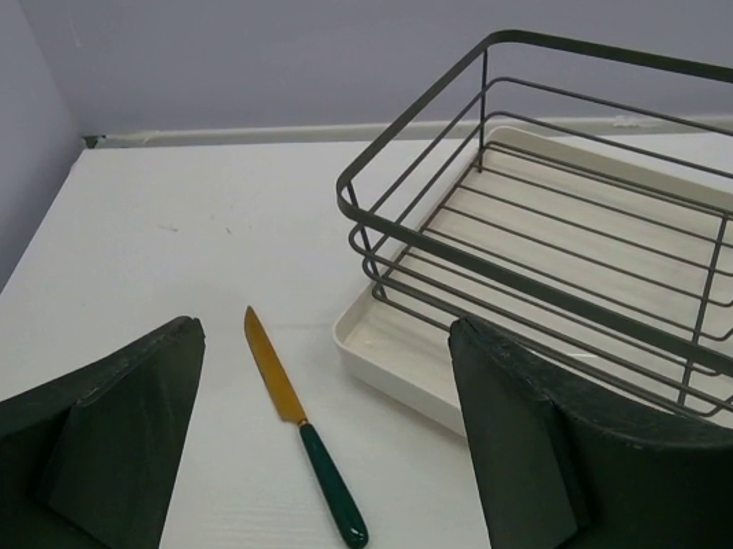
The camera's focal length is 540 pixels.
Farther one, the green-handled knife at x=302, y=430 or point x=142, y=295?
Answer: Point x=142, y=295
How far does the camera sit from point x=128, y=320 in inches?
Answer: About 16.0 inches
Please compute the straight-line distance between the green-handled knife at x=302, y=430 and point x=588, y=411. Give it in inches.
Answer: About 11.0 inches
Given 40 inches, is point x=497, y=22 nearer the camera than that? Reply YES or NO.
Answer: YES
Please tell me the depth of point x=588, y=411 as seen from the camera. Give it in inches.
Answer: About 3.2 inches
Could you tell me how far apart point x=654, y=412 and point x=497, y=22 really are in inches?
Answer: About 20.7 inches
